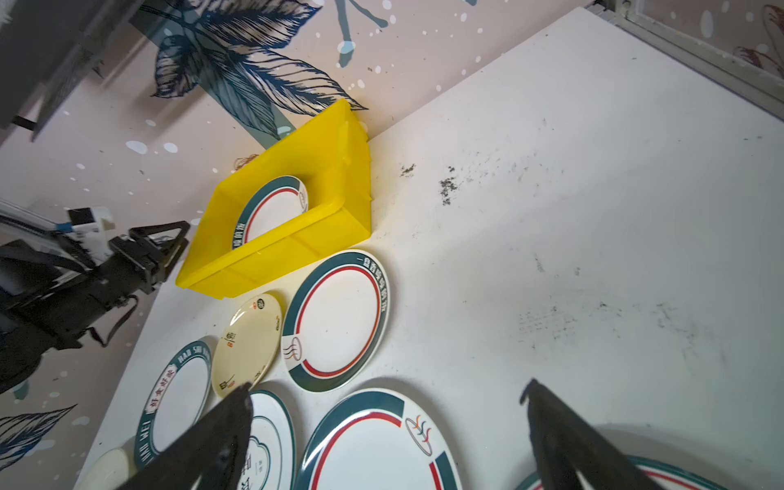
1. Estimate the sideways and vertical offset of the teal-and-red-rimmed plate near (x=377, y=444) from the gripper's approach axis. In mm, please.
Left: 12 mm, down: 210 mm.
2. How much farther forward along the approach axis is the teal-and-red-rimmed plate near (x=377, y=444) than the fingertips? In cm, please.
10.0 cm.
